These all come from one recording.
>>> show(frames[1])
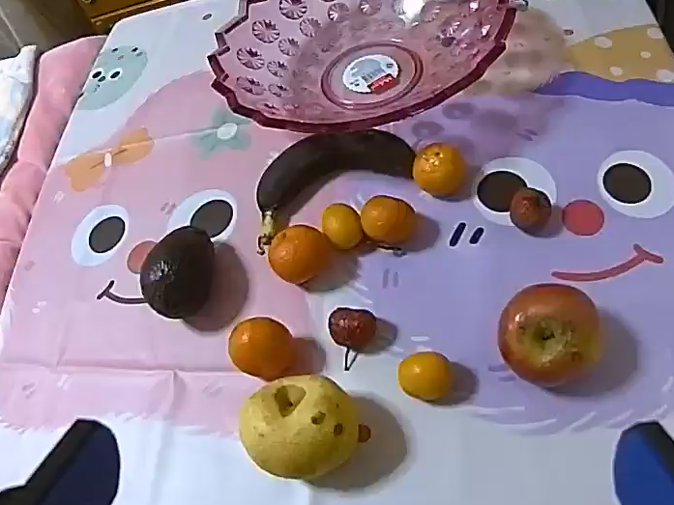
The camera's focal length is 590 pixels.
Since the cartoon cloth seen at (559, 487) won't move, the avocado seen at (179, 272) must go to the right in the image to meet it.
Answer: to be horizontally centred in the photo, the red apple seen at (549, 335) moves left.
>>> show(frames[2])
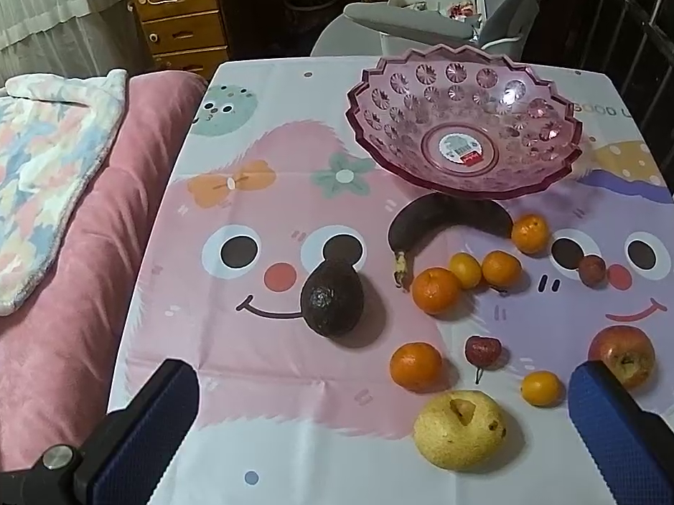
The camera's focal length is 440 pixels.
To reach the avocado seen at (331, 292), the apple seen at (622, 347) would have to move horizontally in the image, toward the left.
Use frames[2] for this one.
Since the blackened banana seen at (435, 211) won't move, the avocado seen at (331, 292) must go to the right in the image to meet it.
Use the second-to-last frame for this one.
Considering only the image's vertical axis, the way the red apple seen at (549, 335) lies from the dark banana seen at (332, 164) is down.
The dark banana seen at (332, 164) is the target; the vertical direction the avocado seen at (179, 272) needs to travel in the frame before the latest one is up.
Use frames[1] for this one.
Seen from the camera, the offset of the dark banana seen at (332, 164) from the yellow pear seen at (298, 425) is 0.01 m to the right, 0.17 m up and 0.15 m forward.
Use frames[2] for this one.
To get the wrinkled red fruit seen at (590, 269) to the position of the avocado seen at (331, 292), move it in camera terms 0.26 m to the left, 0.01 m down and 0.04 m back.
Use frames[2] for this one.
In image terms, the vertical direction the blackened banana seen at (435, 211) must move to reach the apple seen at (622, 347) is down.
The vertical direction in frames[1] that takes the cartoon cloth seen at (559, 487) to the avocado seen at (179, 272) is up.
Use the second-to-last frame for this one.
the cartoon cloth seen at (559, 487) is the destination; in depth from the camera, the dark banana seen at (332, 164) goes closer
